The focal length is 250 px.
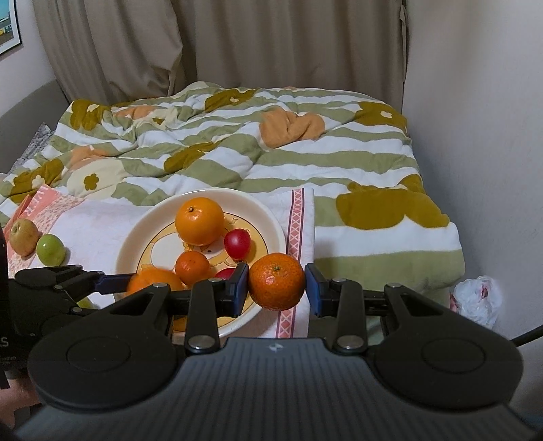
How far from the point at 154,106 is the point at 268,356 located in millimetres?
1249

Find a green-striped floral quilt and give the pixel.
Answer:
[238,149]

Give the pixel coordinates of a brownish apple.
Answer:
(24, 236)

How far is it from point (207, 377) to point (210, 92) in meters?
1.27

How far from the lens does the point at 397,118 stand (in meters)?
0.87

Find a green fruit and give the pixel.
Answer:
(51, 250)

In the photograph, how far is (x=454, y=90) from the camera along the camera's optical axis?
0.60 m

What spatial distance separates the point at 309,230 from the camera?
0.31 metres

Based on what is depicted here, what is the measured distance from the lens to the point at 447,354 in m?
0.04

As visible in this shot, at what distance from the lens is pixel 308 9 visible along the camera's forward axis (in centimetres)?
92.2

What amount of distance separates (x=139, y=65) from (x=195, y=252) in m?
1.38

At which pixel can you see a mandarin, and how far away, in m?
(277, 282), 0.127 m

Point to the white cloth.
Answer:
(299, 217)

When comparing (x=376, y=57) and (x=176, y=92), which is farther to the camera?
(x=176, y=92)

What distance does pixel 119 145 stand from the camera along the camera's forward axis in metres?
0.88

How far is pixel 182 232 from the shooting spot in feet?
0.91

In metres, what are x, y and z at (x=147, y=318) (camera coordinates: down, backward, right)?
(0.033, -0.065, -0.039)

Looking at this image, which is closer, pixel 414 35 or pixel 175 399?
pixel 175 399

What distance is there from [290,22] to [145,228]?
1.17m

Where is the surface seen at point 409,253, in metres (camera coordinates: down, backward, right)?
(0.074, -0.379, 0.225)

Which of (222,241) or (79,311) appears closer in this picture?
(79,311)

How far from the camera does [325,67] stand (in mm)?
1159
